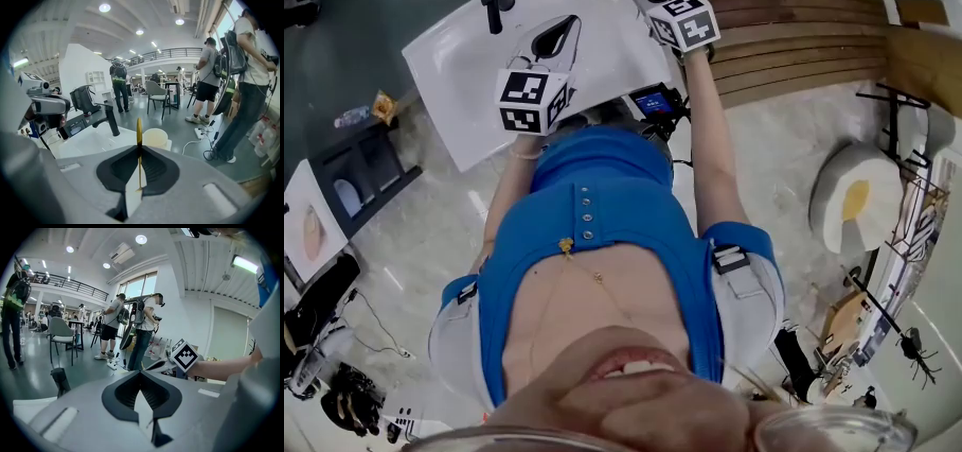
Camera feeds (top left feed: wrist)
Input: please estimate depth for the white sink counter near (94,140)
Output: The white sink counter near (94,140) sits about 36.8cm away.
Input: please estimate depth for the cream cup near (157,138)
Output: The cream cup near (157,138) sits about 22.0cm away.
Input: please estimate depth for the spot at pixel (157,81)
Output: The spot at pixel (157,81) sits about 273.2cm away.
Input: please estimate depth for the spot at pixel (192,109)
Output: The spot at pixel (192,109) sits about 172.5cm away.
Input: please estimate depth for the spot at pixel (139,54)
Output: The spot at pixel (139,54) sits about 497.4cm away.
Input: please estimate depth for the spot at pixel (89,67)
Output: The spot at pixel (89,67) sits about 254.3cm away.
